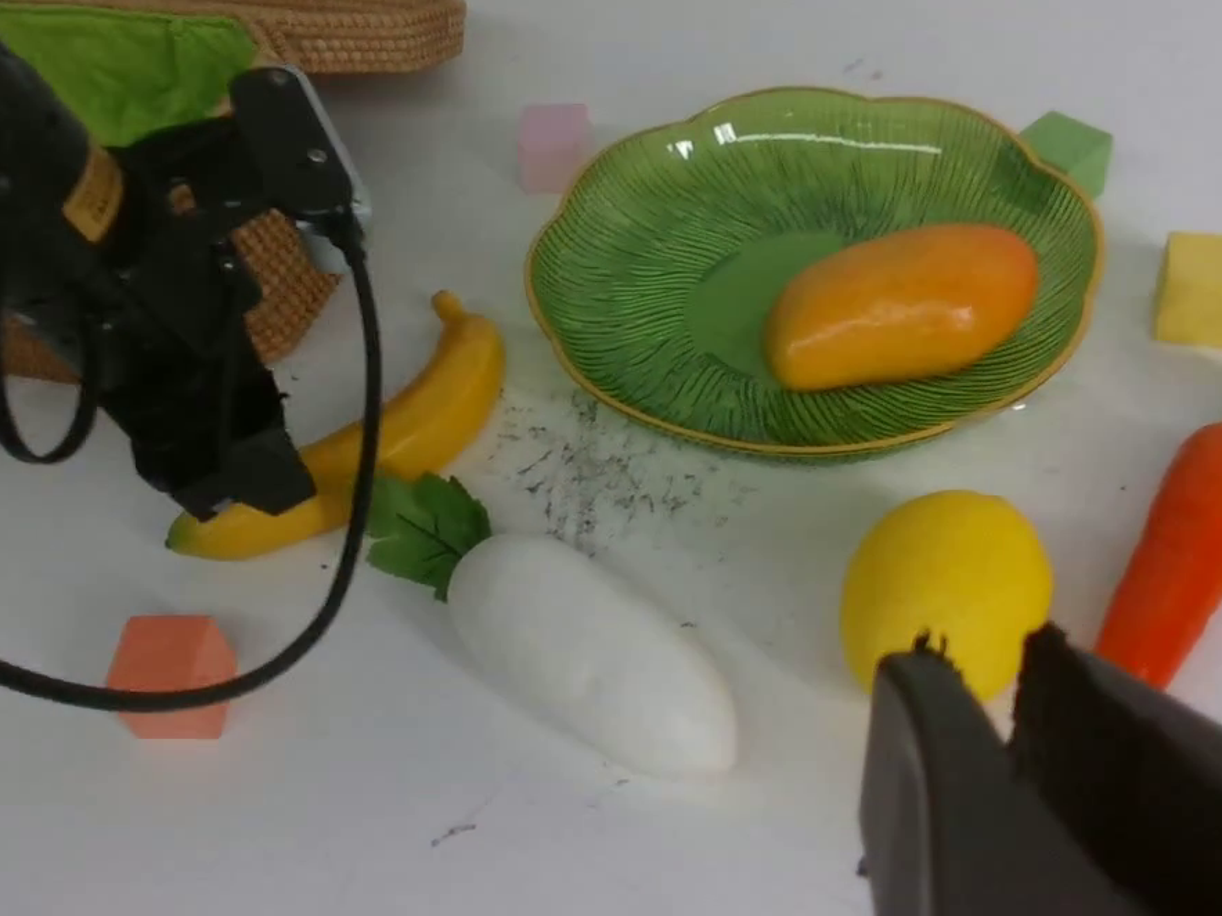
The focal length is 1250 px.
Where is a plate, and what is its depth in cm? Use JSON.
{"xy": [723, 198], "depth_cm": 63.7}
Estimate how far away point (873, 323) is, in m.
0.490
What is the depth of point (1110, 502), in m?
0.493
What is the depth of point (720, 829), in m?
0.435
